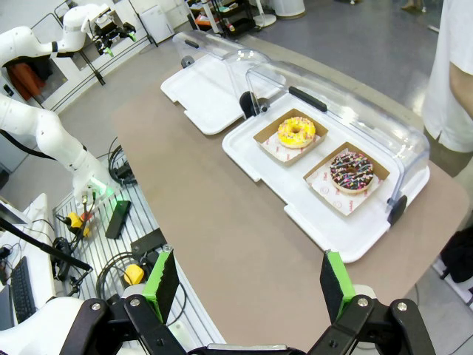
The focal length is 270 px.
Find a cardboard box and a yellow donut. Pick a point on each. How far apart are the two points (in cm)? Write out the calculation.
Cardboard box: pixel (264, 137), depth ~ 67.7 cm
Yellow donut: pixel (296, 132), depth ~ 64.6 cm
Gap in the image plane ~ 7.7 cm
Depth gap = 67.7 - 64.6 = 3.1 cm
Distance = sqrt(gap in the image plane**2 + depth gap**2) = sqrt(7.7**2 + 3.1**2) = 8.3 cm
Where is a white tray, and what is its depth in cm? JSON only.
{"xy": [350, 234], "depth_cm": 47.8}
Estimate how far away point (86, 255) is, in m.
0.866
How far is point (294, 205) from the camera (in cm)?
54.9
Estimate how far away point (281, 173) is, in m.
0.608
